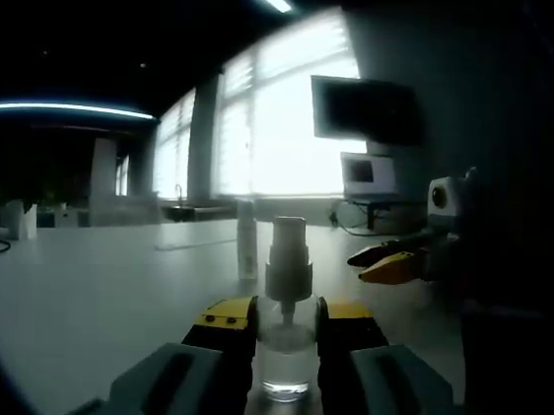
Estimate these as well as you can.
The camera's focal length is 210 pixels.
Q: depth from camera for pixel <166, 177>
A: 129.1 in
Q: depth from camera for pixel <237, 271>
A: 14.0 in
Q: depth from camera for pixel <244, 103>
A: 80.6 in
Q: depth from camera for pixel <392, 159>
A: 39.0 in
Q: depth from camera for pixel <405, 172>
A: 38.1 in
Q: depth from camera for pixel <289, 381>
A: 3.4 in
